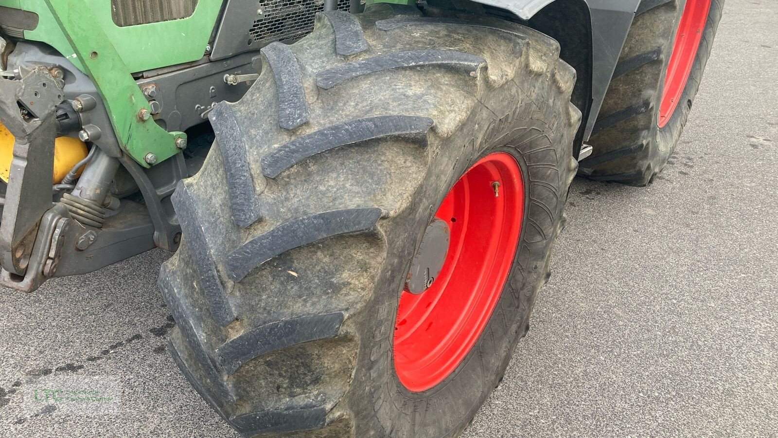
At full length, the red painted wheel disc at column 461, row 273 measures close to 0.73 m.
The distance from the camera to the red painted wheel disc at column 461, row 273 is 2.84 m.
